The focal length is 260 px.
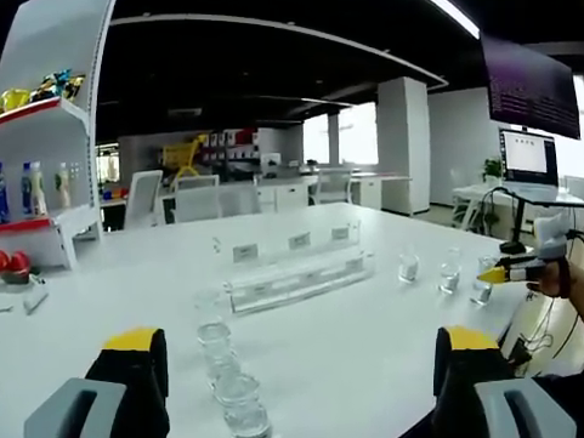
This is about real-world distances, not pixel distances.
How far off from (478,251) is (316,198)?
2448 mm

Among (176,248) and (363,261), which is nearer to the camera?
(363,261)

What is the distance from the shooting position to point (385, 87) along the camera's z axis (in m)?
4.238

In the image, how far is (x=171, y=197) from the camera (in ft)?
7.762

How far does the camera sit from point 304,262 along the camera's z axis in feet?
1.743

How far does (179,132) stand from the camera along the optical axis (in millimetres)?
5185

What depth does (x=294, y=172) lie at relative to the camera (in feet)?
16.248

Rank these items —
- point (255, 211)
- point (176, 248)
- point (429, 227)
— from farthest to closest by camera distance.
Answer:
point (255, 211), point (429, 227), point (176, 248)

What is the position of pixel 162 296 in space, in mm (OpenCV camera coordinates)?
(-285, 172, 497)

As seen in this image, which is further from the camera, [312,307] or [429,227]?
[429,227]

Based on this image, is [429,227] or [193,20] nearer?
[429,227]

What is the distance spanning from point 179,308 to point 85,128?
0.858 meters

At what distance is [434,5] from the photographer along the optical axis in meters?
1.528

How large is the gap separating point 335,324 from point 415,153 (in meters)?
4.508

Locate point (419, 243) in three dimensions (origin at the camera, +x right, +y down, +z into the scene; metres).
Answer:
(0.414, 0.083, 0.766)

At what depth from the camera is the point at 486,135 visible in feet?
12.204

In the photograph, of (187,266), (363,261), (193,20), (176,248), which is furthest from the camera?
(193,20)

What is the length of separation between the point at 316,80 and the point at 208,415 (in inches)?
205.05

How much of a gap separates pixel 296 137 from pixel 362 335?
5798mm

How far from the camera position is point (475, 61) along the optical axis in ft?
9.492

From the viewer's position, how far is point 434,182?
16.364ft

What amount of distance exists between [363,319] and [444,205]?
5413 millimetres

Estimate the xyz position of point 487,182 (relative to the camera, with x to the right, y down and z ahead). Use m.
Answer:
(2.203, -0.387, 2.277)
